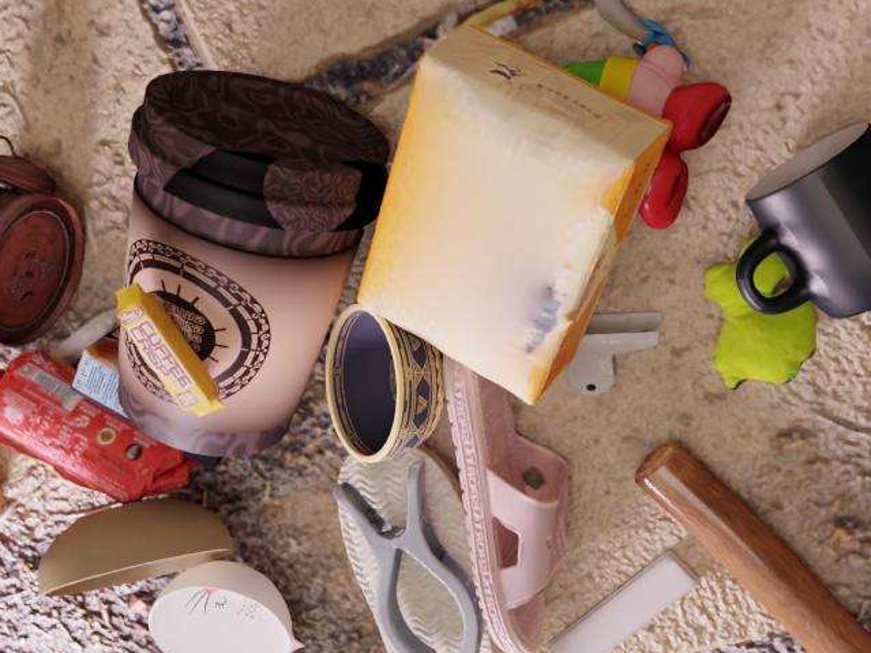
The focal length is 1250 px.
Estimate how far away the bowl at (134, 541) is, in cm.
97.4
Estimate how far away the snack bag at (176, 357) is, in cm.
80.2
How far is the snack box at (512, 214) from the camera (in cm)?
78.5
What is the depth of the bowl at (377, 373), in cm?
89.5
